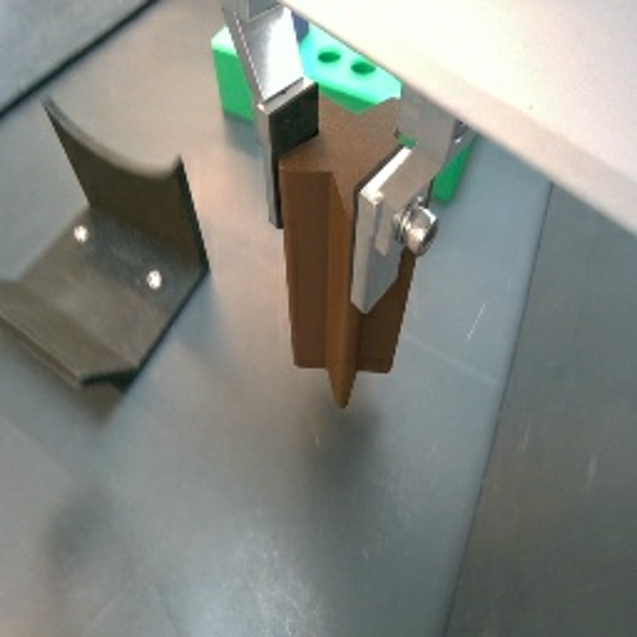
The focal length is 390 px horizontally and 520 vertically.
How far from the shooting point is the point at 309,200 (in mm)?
138

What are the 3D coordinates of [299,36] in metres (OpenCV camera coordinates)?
(-0.010, -0.183, 0.333)

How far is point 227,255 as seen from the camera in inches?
11.58

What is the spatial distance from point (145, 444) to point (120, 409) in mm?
27

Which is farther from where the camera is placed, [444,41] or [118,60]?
[118,60]

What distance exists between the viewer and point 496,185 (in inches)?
12.59

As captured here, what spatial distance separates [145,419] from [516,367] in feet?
0.74

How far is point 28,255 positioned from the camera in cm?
30.0

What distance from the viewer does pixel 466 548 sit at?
19.7 centimetres

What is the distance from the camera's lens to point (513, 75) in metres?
0.06

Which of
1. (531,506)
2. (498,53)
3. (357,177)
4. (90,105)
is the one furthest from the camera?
(90,105)

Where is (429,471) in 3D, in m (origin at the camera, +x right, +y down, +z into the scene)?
(0.066, 0.064, 0.216)

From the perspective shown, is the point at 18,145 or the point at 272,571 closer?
the point at 272,571

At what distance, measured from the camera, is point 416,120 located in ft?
0.32

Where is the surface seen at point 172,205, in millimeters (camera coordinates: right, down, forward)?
(-89, -55, 250)

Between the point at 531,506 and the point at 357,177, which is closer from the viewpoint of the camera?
the point at 357,177

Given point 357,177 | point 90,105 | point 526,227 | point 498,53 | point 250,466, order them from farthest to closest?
point 90,105
point 526,227
point 250,466
point 357,177
point 498,53

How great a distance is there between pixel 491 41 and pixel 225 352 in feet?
0.71

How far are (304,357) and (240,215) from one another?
0.500 ft

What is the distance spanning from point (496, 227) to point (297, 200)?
21.9cm

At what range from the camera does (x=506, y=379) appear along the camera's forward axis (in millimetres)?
240

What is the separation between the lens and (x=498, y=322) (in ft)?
0.85

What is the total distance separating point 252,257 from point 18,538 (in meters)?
0.19
